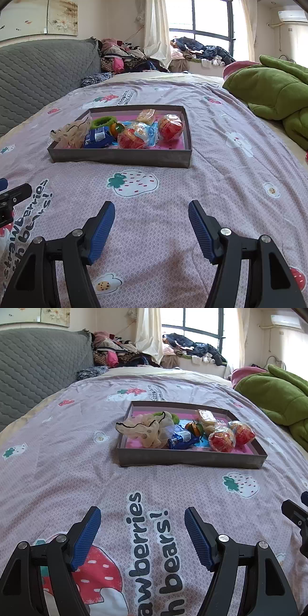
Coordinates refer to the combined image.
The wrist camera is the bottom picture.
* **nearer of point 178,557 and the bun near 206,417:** point 178,557
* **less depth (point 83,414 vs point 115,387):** point 83,414
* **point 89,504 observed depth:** 7 in
